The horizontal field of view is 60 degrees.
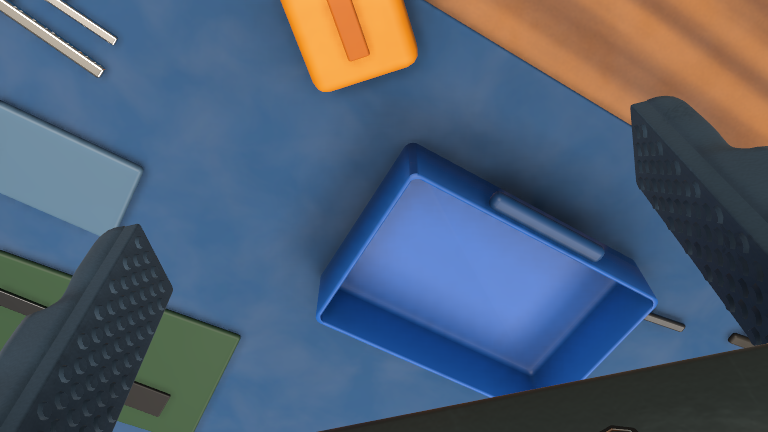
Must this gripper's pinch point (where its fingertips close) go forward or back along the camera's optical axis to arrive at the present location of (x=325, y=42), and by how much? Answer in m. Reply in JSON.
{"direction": "forward", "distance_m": 0.196}

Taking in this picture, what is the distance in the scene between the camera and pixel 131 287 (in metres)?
0.144

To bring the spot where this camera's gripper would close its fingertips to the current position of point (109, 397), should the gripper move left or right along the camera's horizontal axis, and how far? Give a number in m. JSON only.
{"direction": "left", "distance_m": 0.052}

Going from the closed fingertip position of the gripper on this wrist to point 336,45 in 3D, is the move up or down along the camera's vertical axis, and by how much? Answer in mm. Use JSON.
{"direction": "up", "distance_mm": 86}

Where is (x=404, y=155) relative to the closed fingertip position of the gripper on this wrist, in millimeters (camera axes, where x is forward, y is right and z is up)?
(243, 12, 33)

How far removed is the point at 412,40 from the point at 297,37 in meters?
0.060

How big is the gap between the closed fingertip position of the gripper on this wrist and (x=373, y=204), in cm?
25.7

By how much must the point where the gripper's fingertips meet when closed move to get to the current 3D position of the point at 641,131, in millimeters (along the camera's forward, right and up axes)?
(-18, 51, 14)

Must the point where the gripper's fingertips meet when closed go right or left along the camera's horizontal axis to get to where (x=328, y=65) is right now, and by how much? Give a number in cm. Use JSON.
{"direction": "left", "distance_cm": 3.0}

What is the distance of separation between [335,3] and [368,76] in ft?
0.140

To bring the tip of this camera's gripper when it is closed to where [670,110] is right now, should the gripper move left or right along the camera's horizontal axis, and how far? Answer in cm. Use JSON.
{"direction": "right", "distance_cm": 5.6}

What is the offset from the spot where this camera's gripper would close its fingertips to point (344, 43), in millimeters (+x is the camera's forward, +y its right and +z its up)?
(194, -21, 86)

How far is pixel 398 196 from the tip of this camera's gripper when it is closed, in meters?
0.221

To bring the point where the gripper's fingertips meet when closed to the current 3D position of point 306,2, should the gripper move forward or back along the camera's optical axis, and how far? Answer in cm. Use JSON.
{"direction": "forward", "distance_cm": 18.6}

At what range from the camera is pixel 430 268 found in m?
0.449

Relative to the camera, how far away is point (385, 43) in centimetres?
35.0

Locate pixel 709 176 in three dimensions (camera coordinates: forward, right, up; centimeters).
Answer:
(11.1, 5.4, 0.7)

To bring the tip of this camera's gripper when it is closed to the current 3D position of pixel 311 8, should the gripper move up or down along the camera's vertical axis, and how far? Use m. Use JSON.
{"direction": "up", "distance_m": 0.102}

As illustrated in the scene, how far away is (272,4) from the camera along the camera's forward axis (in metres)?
0.365

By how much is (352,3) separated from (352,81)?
0.042m
